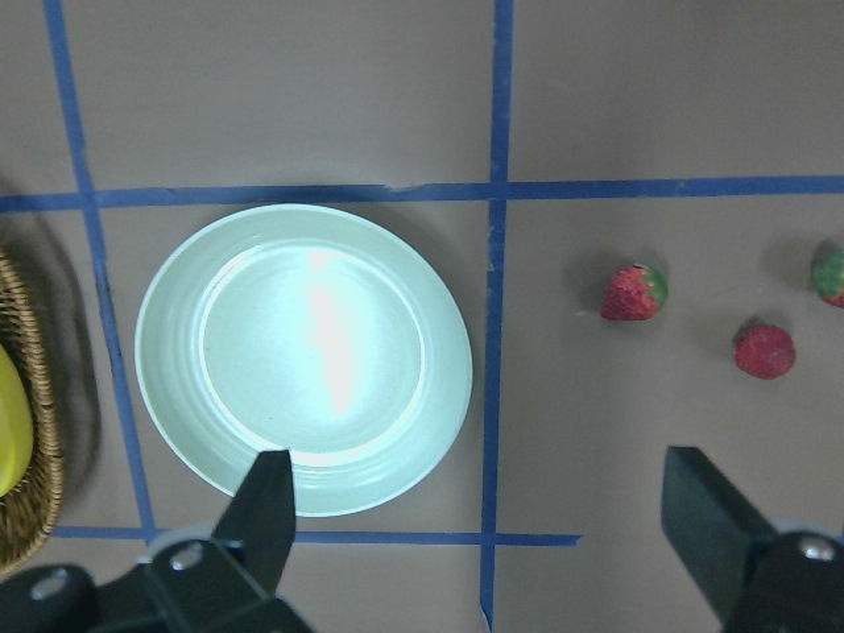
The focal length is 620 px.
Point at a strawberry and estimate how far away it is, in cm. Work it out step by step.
Location: (634, 293)
Edge pixels: (626, 321), (647, 266)
Size in pixels = sqrt((647 - 626)^2 + (321 - 266)^2) = 59 px
Actual size ≈ 3.1 cm
Depth = focal length * actual size / size in pixels = 620 * 3.1 / 59 = 32.6 cm
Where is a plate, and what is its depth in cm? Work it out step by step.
Location: (305, 355)
Edge pixels: (138, 308), (468, 408)
Size in pixels = sqrt((468 - 138)^2 + (408 - 308)^2) = 345 px
Actual size ≈ 19.5 cm
Depth = focal length * actual size / size in pixels = 620 * 19.5 / 345 = 35.0 cm
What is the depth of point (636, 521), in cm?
40.8
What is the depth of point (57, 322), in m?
0.381
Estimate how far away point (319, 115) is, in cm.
33.4
